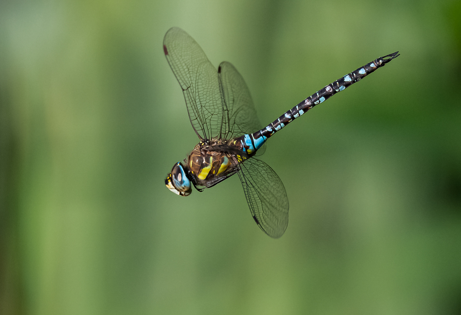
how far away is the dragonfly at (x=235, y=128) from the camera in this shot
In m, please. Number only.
0.081
